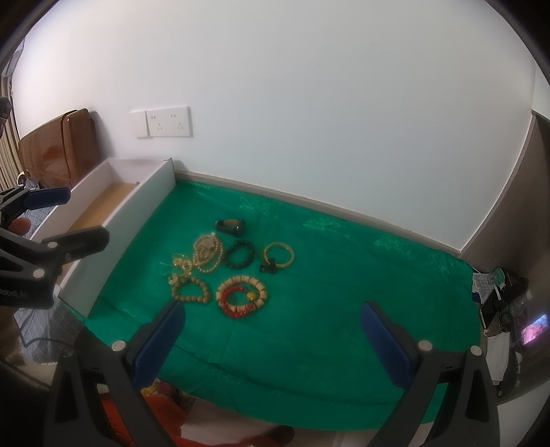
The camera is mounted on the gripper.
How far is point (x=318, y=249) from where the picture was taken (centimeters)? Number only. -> 48.7
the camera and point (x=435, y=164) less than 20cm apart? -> no
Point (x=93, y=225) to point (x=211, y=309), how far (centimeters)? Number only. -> 46.8
